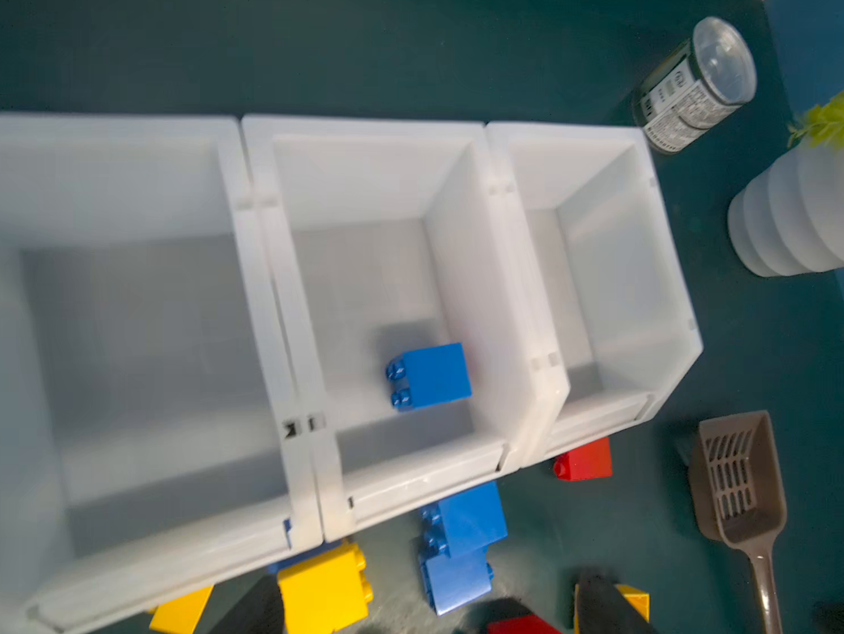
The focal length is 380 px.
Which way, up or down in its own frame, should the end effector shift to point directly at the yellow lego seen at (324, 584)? Down.
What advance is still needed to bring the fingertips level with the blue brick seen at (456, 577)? 3.5 inches.
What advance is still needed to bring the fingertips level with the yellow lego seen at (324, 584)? 2.5 inches.
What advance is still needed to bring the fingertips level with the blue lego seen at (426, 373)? 5.2 inches.
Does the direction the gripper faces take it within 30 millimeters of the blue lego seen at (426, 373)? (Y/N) Y.
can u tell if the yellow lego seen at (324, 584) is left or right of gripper Left.
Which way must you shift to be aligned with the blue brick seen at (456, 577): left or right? Right.
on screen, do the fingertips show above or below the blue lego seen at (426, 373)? Below.
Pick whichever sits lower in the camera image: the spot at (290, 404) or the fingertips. The fingertips.
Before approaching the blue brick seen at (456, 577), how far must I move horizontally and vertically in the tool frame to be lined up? Right 0.7 inches and down 4.9 inches.
